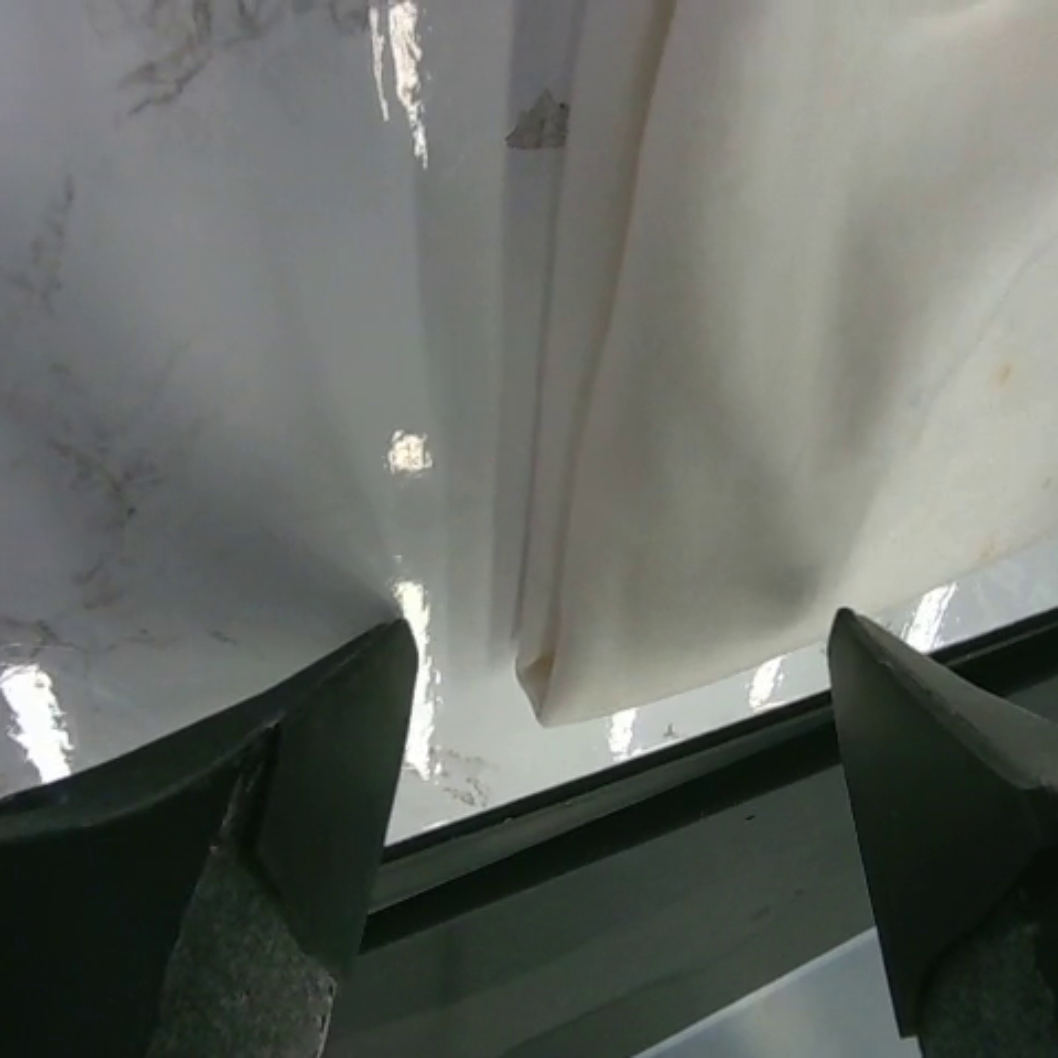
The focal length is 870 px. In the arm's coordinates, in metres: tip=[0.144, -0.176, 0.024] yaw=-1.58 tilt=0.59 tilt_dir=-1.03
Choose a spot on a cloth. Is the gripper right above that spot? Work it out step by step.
Cloth: at (884, 243)
Going straight down, the gripper lands at: (596, 618)
Error right in the picture: about 0.046 m
Error up in the picture: about 0.061 m
Picture right, in the arm's axes = (cos(yaw), sin(yaw)) = (cos(-1.58), sin(-1.58)) = (-0.009, -1.000)
Picture up, in the arm's axes = (-sin(yaw), cos(yaw)) = (1.000, -0.009)
Move = error right * picture right + error up * picture up = 0.046 * (-0.009, -1.000) + 0.061 * (1.000, -0.009) = (0.061, -0.047) m
New position = tip + move = (0.144, -0.176) + (0.061, -0.047) = (0.205, -0.223) m
Distance to move = sqrt(0.061^2 + (-0.047)^2) = 0.077 m
Lined up (within 0.02 m)? 0.077 >= 0.02, so no
